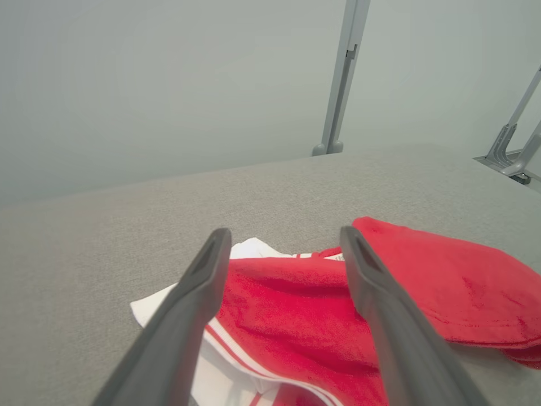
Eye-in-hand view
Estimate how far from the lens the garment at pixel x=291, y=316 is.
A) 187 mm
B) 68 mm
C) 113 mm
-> A
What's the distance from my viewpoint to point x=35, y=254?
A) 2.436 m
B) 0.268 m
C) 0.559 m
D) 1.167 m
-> B
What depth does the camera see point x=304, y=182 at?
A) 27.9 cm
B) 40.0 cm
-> B
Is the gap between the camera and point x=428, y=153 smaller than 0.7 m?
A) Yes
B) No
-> A
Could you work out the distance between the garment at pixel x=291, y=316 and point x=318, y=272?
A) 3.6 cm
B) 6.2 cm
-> A
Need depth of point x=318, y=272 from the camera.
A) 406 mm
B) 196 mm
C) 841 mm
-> B
